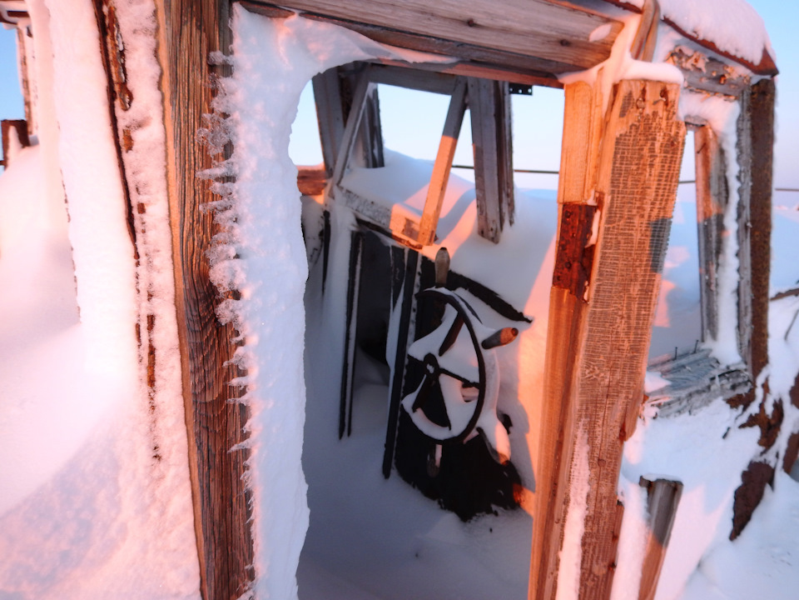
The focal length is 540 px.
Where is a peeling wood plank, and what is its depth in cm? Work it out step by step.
Pixel: (709, 222)
Edge pixels: (707, 126), (709, 339)
Size in the image = √((709 - 707)² + (339 - 126)²) = 213 px
True size ≈ 57.9 cm
Distance = focal length × true size / size in the image = 540 × 57.9 / 213 = 146.8 cm
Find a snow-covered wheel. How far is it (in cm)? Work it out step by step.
Pixel: (459, 378)
Edge pixels: (452, 292), (464, 442)
Size in the image = √((464 - 452)² + (442 - 292)²) = 150 px
True size ≈ 49.5 cm
Distance = focal length × true size / size in the image = 540 × 49.5 / 150 = 178.2 cm
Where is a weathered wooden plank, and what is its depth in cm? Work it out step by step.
Pixel: (758, 212)
Edge pixels: (756, 379), (758, 82)
Size in the image = √((758 - 756)² + (379 - 82)²) = 297 px
True size ≈ 80.8 cm
Distance = focal length × true size / size in the image = 540 × 80.8 / 297 = 146.9 cm
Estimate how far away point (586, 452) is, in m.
1.085
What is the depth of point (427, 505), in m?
2.093
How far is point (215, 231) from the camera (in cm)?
76.5
